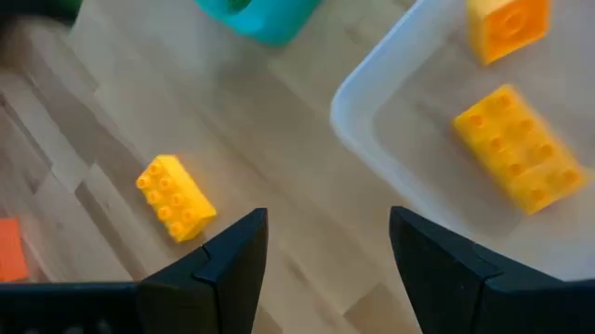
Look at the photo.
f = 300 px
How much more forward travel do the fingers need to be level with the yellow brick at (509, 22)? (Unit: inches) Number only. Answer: 3.0
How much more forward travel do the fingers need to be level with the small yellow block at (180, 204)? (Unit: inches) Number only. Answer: 4.3
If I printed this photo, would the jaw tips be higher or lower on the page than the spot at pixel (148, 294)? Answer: higher
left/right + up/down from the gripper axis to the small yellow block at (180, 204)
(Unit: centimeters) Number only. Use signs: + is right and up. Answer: -10.5, -5.1
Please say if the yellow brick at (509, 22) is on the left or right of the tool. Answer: right
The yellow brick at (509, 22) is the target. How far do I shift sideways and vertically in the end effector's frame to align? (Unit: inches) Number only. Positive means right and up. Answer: 3.8, 2.8
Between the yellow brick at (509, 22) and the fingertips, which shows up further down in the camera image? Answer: the fingertips
